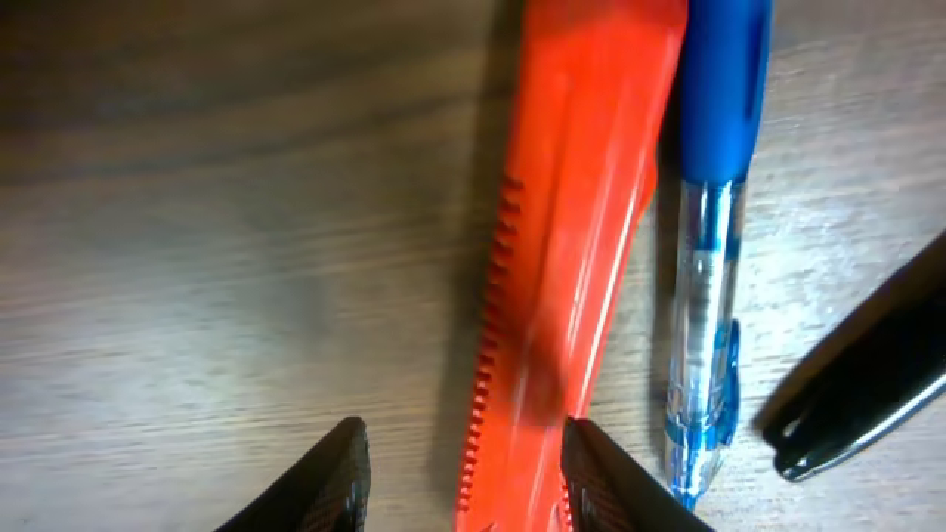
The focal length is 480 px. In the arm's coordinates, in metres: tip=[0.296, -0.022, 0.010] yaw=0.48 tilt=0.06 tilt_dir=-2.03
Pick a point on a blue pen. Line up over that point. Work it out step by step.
Blue pen: pixel (725, 61)
Where the gripper would land: (470, 402)
Gap right in the image ≈ 0.038 m
Gap up in the image ≈ 0.069 m
Image right, in the arm's axes = (cos(yaw), sin(yaw)) = (cos(0.48), sin(0.48)) = (0.887, 0.462)
Image up, in the arm's axes = (-sin(yaw), cos(yaw)) = (-0.462, 0.887)
Move = gap right × image right + gap up × image up = 0.038 × (0.887, 0.462) + 0.069 × (-0.462, 0.887) = (0.002, 0.079) m
Goal = tip + move = (0.296, -0.022) + (0.002, 0.079) = (0.298, 0.057) m
Distance to move = √(0.002² + 0.079²) = 0.079 m
Lined up already (within 0.02 m)? 0.079 ≥ 0.02, so no
